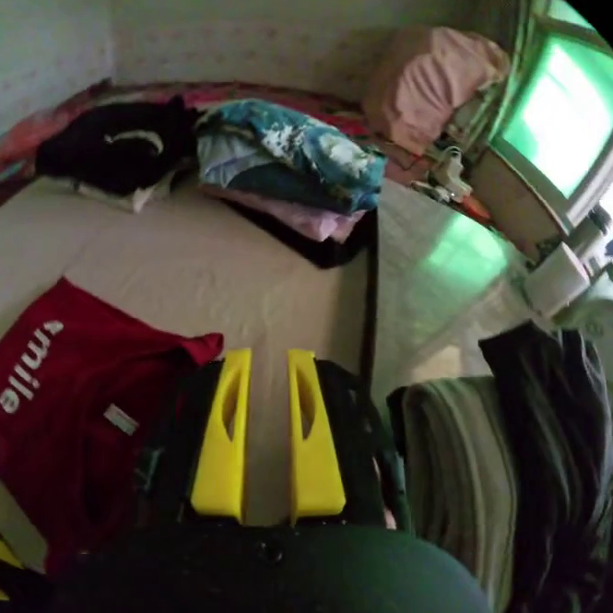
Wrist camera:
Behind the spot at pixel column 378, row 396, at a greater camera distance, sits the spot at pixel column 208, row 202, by 22.0 cm.
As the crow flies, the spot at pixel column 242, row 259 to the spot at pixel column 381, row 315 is 24.0 cm.
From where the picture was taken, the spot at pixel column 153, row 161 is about 43.0 cm away.
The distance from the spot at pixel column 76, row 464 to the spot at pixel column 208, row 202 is 51.8 cm.
